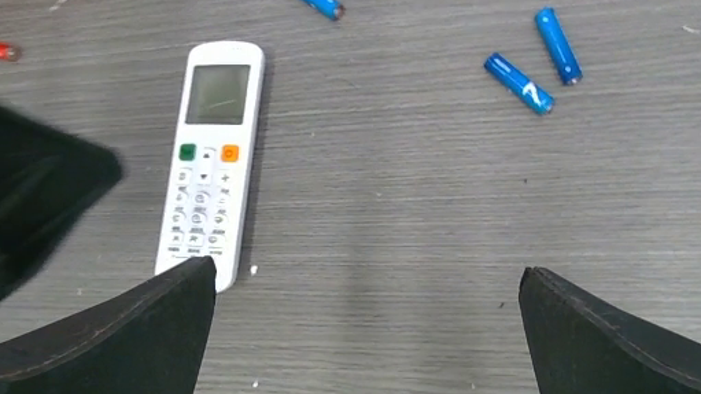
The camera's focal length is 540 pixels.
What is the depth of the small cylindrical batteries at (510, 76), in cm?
28.7
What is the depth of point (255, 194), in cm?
31.0
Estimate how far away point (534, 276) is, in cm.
13.9
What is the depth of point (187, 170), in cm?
29.6
